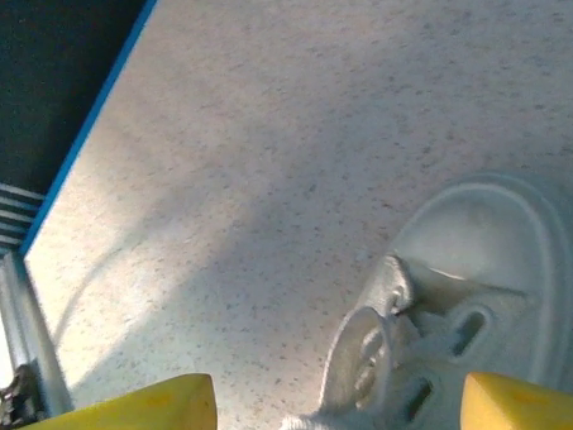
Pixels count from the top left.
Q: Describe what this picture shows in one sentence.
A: A pale grey shoe with laces sits on a speckled light surface between two yellow gripper fingertips, with a dark, blue-edged area in the upper left corner.
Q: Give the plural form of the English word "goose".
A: Geese
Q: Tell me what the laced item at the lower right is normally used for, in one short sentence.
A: It is worn on the foot to protect it while walking.
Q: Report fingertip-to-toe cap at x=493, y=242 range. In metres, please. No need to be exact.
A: 0.11 meters.
